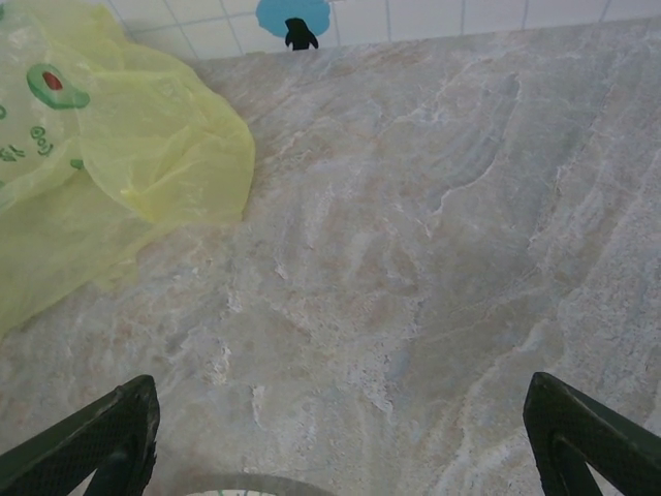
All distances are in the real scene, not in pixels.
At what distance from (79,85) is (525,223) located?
17.17 inches

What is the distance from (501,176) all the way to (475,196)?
0.027 m

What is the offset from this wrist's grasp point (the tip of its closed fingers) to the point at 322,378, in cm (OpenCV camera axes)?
(-0.9, 4.5, 15.3)

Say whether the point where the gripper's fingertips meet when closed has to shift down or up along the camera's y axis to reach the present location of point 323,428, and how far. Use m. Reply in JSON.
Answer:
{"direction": "down", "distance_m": 0.069}

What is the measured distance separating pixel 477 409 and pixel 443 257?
3.88 inches

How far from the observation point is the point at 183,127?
0.392 m

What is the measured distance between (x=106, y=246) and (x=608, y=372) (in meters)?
0.386

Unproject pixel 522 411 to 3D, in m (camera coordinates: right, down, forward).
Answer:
(0.099, 0.086, 0.212)

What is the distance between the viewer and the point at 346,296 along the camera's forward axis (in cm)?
27.5

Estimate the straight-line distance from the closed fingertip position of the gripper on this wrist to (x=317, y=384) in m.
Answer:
0.159

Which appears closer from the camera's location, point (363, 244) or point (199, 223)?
point (363, 244)

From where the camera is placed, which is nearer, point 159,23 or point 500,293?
point 500,293

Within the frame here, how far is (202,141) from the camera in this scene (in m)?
0.375

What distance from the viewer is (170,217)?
325 mm

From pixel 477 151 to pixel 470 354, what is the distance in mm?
165

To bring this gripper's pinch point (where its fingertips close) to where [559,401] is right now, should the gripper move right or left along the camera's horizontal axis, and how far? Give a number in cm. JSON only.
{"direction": "right", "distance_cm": 4.3}

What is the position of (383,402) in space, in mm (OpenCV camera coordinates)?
(28, 88, 232)

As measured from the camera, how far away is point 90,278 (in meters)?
0.343

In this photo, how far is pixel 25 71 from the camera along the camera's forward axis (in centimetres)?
39.7

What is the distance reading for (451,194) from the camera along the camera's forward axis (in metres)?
0.300

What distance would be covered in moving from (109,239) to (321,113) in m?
0.229

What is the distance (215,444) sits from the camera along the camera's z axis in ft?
0.792

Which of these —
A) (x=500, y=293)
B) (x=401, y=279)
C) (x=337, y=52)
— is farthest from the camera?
(x=337, y=52)

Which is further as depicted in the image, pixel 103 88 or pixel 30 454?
pixel 103 88

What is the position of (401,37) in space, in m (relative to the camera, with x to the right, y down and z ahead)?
(0.075, -0.236, 0.450)

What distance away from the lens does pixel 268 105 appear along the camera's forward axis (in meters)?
0.419

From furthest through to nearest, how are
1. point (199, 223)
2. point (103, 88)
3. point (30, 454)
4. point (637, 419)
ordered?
point (103, 88)
point (199, 223)
point (637, 419)
point (30, 454)
